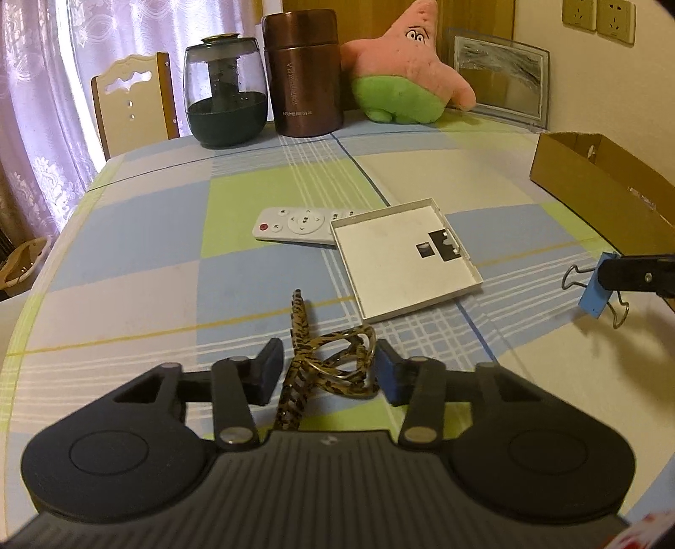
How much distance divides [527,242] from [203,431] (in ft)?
0.944

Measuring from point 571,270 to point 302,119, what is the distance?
38.5cm

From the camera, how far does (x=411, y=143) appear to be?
0.402 metres

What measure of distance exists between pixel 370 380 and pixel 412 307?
0.199 feet

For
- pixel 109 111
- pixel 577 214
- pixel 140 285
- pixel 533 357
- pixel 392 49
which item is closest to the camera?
pixel 533 357

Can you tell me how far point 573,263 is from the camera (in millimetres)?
222

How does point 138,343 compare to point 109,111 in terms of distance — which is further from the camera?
point 109,111

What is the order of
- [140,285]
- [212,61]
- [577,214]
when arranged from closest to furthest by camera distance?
[140,285] < [577,214] < [212,61]

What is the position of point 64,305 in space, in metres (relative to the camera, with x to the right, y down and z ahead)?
(-0.234, 0.033, 0.206)

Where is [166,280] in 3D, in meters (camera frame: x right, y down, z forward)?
(-0.129, 0.010, 0.228)

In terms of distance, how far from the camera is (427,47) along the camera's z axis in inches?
15.28

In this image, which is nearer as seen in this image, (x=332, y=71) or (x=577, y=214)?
(x=577, y=214)

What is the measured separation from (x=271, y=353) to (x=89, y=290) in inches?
8.26

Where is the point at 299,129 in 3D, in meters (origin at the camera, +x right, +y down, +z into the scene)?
(-0.041, -0.200, 0.425)

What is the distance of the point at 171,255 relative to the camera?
249 millimetres

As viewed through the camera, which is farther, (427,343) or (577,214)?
(577,214)

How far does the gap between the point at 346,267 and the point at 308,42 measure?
0.335 metres

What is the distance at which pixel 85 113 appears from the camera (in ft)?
3.020

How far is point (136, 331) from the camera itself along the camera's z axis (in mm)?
191

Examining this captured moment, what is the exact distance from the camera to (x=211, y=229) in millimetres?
274

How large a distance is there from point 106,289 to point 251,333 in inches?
5.73

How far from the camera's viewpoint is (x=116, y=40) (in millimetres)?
799

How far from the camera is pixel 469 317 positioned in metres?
0.193
